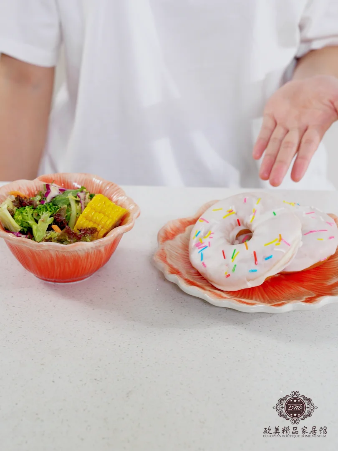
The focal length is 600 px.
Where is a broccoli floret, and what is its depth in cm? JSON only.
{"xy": [31, 223], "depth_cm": 49.6}
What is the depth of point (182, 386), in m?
0.433
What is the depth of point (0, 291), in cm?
51.4
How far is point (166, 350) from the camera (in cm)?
46.0
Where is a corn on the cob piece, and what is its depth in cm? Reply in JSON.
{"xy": [100, 215], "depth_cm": 50.7}
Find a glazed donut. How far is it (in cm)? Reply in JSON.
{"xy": [249, 252], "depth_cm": 48.9}
